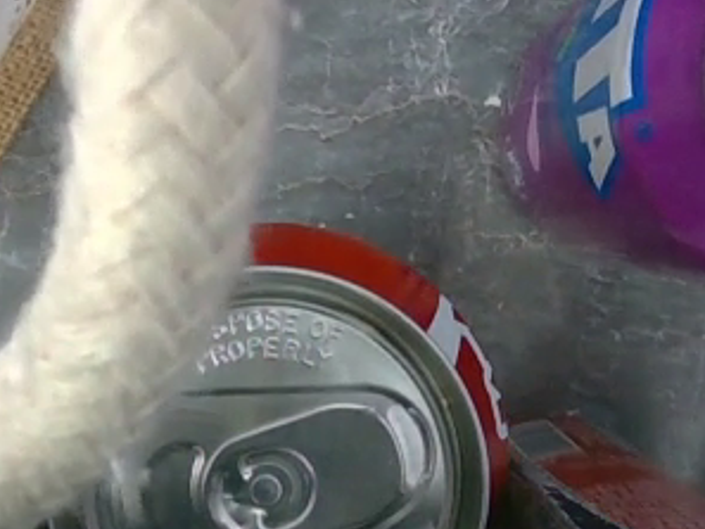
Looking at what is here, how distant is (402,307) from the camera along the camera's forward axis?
0.117m

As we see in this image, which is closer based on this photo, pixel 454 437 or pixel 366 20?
pixel 454 437

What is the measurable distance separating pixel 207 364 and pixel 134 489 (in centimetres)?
1.8

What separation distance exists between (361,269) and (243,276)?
0.051 ft

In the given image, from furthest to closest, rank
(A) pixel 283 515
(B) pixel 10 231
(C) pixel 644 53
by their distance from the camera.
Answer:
(B) pixel 10 231
(C) pixel 644 53
(A) pixel 283 515

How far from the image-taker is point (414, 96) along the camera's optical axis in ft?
0.778

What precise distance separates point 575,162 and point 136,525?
0.321ft

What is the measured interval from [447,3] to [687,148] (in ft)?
0.386

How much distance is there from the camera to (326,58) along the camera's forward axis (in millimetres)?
236

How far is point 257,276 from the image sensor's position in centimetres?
11.4

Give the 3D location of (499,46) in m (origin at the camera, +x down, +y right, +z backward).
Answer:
(-0.053, 0.036, -0.238)

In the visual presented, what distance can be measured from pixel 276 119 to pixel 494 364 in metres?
0.083

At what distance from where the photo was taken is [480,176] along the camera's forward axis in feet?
0.784

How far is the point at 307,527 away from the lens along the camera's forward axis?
11.4 centimetres

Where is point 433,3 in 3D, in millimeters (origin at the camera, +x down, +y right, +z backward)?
(-63, 19, -236)

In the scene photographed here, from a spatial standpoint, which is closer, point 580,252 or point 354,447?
point 354,447

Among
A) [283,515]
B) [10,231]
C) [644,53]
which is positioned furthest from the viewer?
[10,231]

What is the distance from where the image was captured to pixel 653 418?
0.799ft

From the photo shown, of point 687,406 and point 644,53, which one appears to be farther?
point 687,406

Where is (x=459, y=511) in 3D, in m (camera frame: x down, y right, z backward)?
(0.031, 0.013, -0.116)

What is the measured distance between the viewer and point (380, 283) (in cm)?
11.8

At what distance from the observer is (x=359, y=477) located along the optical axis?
0.115m

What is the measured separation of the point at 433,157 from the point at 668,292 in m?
0.069
